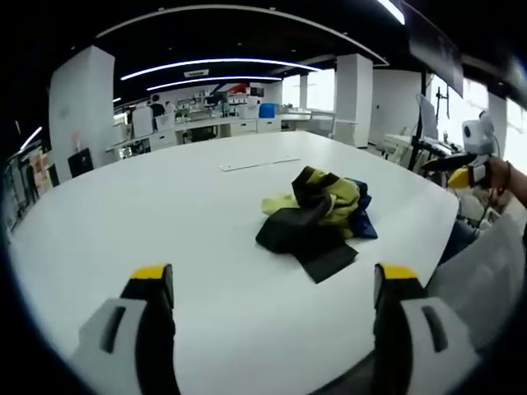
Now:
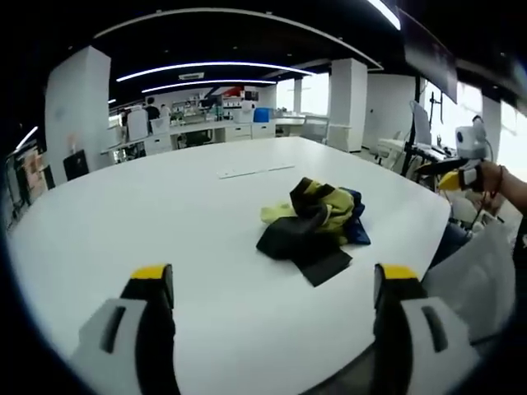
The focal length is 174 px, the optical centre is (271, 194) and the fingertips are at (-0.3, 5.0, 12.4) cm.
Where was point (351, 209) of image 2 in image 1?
[356, 200]
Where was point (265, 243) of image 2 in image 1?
[265, 235]
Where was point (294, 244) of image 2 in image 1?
[295, 236]
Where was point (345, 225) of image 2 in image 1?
[350, 218]
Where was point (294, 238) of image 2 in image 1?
[295, 229]
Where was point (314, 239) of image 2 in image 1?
[317, 231]
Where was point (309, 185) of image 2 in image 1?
[311, 174]
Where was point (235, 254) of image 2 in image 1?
[234, 247]
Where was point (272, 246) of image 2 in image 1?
[272, 238]
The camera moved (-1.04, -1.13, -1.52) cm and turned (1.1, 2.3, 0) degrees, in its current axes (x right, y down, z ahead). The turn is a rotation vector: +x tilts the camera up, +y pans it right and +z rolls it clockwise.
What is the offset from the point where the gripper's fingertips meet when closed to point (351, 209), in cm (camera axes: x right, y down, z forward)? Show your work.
Match in image 1: (356, 200)
Lens distortion: small
Corrected for the turn = (356, 200) rotated by (-1.1, -2.3, 0) degrees = (348, 203)
Disparity in y = 203 − 209 = -6 px, too small to triangulate
Estimated depth ≈ 29.6 cm
Right of the camera ≈ 14.7 cm
Down from the camera ≈ 2.7 cm
Offset = (right, down, depth) − fingertips = (14.7, 2.7, 29.6) − (-0.3, 5.0, 12.4) = (15.0, -2.3, 17.2) cm
Would the fingertips close on that exact spot? no
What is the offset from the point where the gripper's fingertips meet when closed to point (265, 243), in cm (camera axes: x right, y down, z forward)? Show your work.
Match in image 1: (265, 235)
Lens distortion: small
Corrected for the turn = (265, 235) rotated by (-1.1, -2.3, 0) degrees = (258, 239)
Disparity in x = 258 − 265 = -7 px, too small to triangulate
Estimated depth ≈ 28.4 cm
Right of the camera ≈ -0.9 cm
Down from the camera ≈ 8.2 cm
Offset = (right, down, depth) − fingertips = (-0.9, 8.2, 28.4) − (-0.3, 5.0, 12.4) = (-0.6, 3.2, 16.0) cm
Would the fingertips close on that exact spot? no
